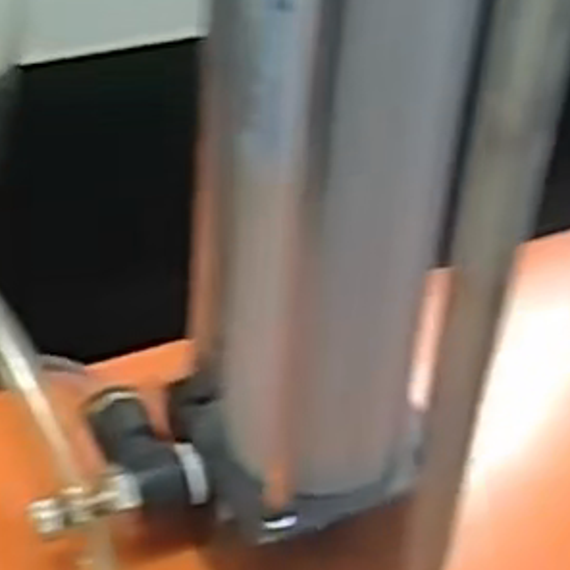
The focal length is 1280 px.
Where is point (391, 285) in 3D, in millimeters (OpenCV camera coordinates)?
(17, 0, 208)

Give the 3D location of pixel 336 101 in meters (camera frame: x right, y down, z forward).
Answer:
(0.007, -0.026, 0.180)

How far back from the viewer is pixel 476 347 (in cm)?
20.7

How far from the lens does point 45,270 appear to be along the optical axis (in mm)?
317

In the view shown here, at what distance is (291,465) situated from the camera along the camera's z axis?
0.228 m

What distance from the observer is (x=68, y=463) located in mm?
255

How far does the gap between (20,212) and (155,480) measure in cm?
9.5

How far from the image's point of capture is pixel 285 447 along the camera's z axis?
0.742ft

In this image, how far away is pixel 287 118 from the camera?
187 millimetres

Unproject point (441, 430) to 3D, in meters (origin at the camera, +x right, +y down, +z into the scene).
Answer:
(0.027, 0.024, 0.218)

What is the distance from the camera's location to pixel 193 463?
24.9cm

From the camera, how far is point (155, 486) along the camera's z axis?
246 mm

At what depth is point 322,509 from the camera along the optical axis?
0.772 ft
